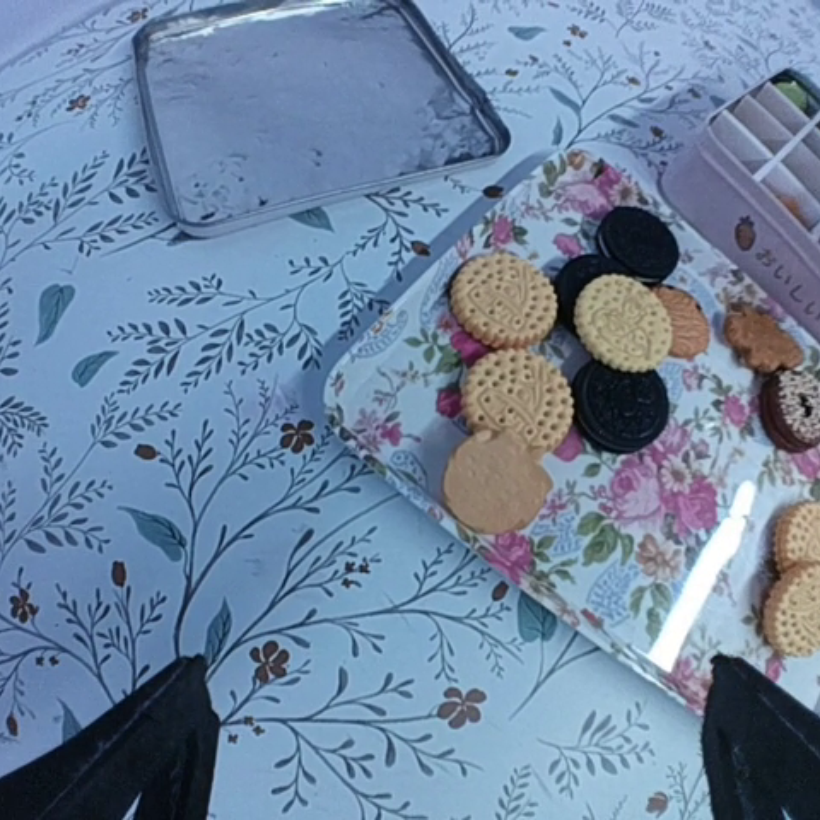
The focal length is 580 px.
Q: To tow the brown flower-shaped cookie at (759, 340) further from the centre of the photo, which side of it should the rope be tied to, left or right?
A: right
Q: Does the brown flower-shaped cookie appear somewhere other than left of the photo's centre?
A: yes
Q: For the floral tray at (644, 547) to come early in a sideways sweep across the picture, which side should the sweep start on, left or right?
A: right
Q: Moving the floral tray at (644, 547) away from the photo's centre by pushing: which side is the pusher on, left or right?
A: left
